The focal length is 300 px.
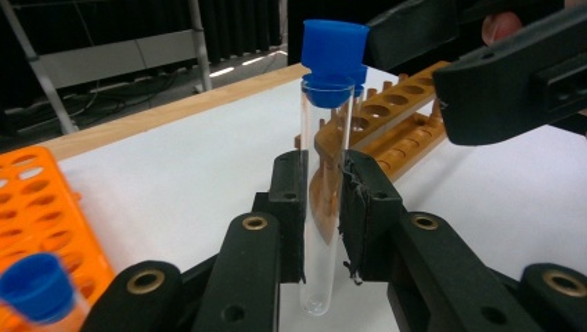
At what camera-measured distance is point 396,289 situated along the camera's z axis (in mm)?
73

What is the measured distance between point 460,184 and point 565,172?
0.414 feet

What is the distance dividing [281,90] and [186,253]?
1.035 feet

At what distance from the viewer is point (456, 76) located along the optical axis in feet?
0.31

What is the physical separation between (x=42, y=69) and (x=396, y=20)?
1.64 meters

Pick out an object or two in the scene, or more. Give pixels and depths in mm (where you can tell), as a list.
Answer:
- wooden rack [398, 127]
- blue cap [334, 44]: 59 mm
- clear test tube [323, 180]

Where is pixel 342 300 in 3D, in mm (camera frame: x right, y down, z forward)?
(33, 92, 204)

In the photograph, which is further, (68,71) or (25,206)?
(68,71)

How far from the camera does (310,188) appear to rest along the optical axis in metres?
0.08

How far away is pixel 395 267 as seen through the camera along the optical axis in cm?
7.6

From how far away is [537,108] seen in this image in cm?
9.5

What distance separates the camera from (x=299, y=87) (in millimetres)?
485

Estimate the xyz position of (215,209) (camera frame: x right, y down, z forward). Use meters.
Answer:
(-0.071, 0.039, 0.271)

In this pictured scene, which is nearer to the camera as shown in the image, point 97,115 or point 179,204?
point 179,204

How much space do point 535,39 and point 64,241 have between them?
24.9 cm

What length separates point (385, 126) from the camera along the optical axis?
0.754ft

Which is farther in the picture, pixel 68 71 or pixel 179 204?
pixel 68 71

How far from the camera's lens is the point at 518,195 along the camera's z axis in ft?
0.95
